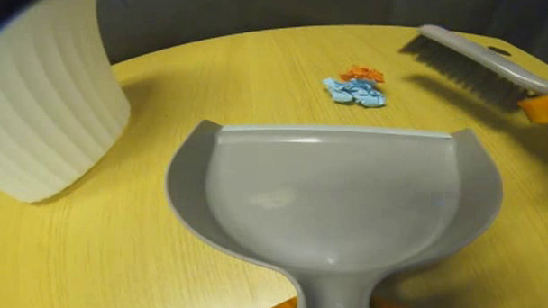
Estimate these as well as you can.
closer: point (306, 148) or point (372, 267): point (372, 267)
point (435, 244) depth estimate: 5.4 in
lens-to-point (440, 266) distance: 5.8 in
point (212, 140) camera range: 9.3 in
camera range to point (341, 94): 11.6 in
